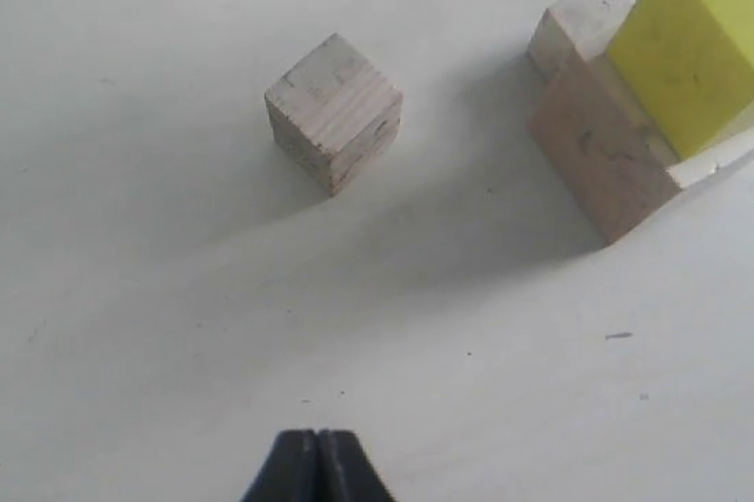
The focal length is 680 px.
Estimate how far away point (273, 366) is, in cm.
35.7
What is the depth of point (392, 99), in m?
0.33
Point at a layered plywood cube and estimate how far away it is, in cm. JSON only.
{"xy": [592, 127], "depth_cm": 32.2}
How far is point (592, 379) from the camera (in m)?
0.35
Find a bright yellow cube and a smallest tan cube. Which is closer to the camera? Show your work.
Bright yellow cube: at (687, 54), depth: about 25.7 cm
Smallest tan cube: at (335, 109), depth: about 33.4 cm
Comparison: 25.7 < 33.4
Answer: bright yellow cube
